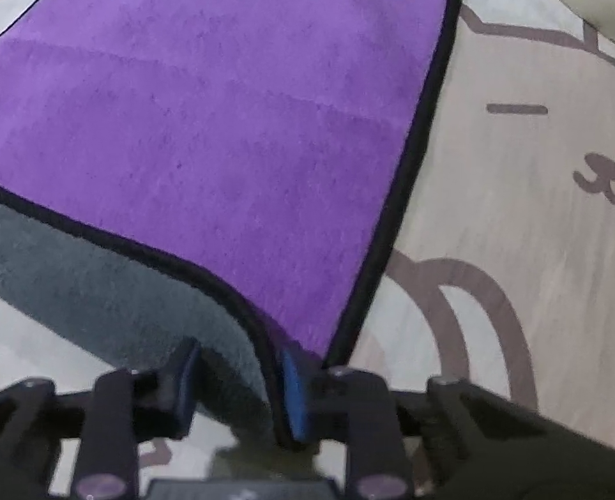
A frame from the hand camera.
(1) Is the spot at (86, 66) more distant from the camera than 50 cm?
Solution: no
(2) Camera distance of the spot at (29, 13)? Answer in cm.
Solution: 27.6 cm
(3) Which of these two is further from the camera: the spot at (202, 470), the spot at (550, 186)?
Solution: the spot at (550, 186)
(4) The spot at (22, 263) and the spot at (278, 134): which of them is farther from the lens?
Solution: the spot at (278, 134)
